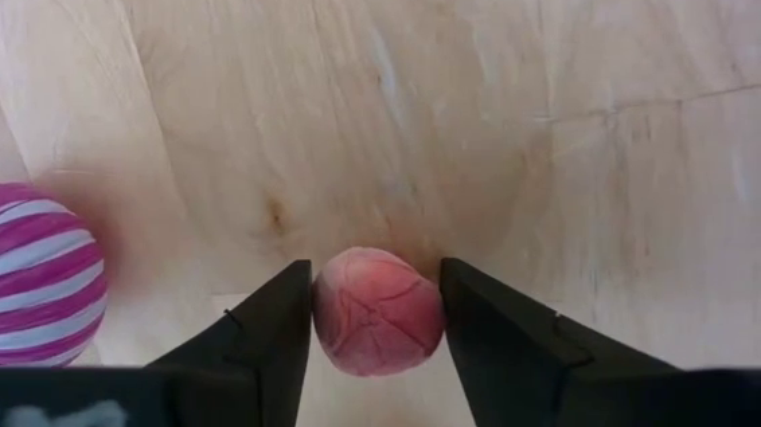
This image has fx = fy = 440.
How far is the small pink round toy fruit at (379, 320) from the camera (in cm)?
9.4
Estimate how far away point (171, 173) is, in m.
0.12
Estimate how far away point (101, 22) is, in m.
0.11
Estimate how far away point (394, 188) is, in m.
0.11
